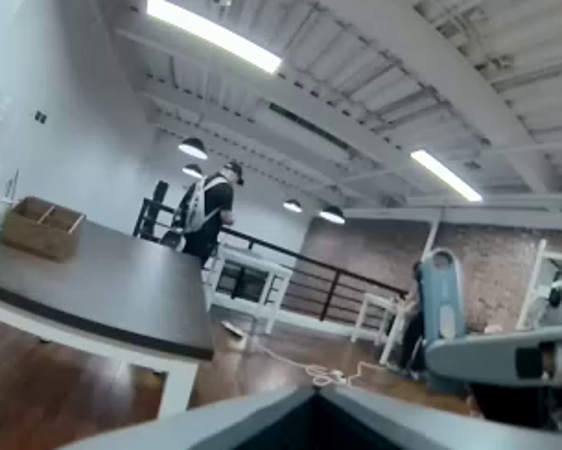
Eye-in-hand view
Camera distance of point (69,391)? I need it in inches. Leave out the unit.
43
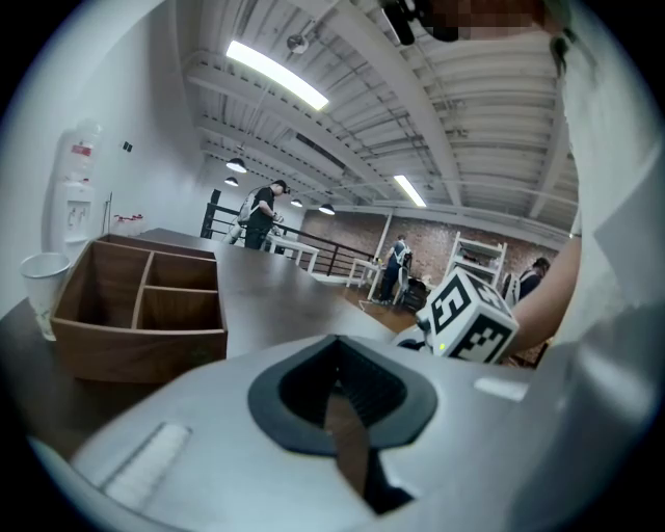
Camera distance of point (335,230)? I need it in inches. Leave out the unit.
205
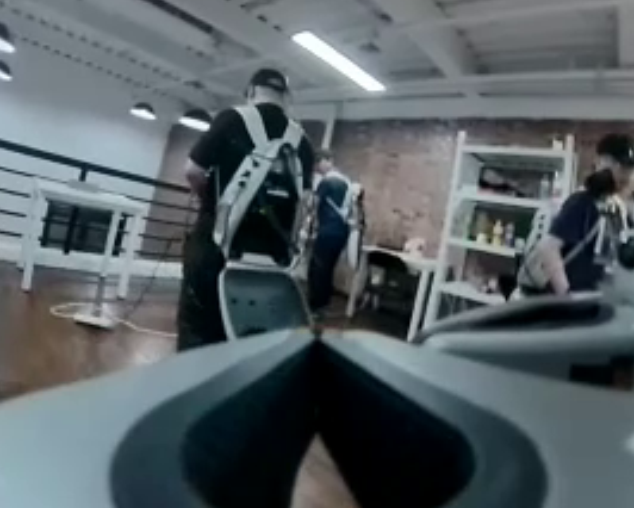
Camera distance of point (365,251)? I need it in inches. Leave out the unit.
137
